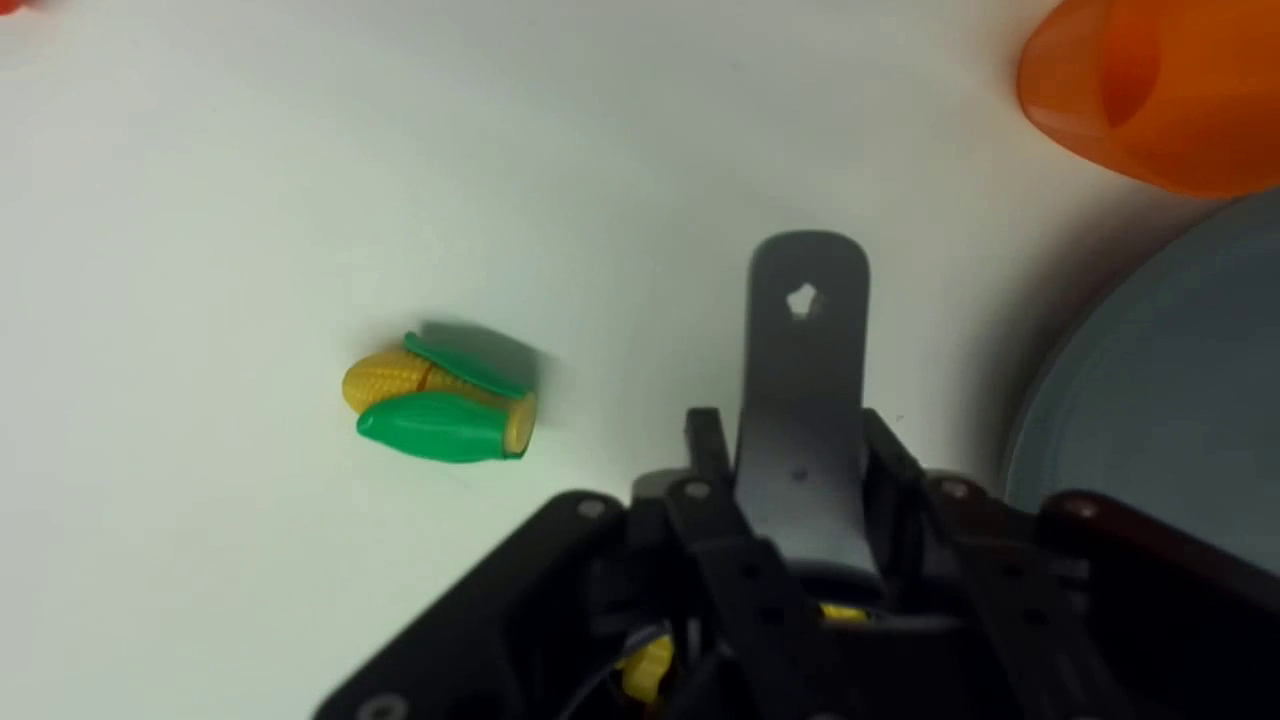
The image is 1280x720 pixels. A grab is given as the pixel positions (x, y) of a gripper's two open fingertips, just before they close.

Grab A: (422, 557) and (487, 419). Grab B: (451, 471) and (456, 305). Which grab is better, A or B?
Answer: B

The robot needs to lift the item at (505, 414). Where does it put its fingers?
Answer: [[437, 465], [468, 313]]

